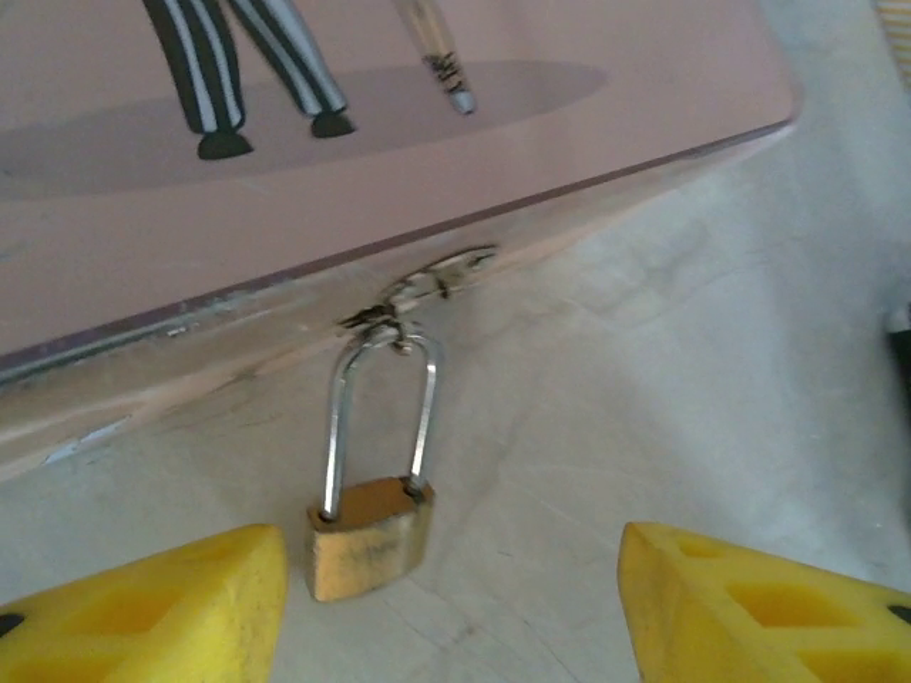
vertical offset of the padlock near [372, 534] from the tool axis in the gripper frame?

It's 21 millimetres down.

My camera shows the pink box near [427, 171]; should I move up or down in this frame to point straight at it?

Looks like up.

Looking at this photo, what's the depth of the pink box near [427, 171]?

80 millimetres, roughly.

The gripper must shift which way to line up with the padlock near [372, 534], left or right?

I'm going with left.

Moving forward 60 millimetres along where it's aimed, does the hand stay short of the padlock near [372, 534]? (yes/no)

no

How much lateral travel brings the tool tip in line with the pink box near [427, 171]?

Looks like 4 millimetres left.

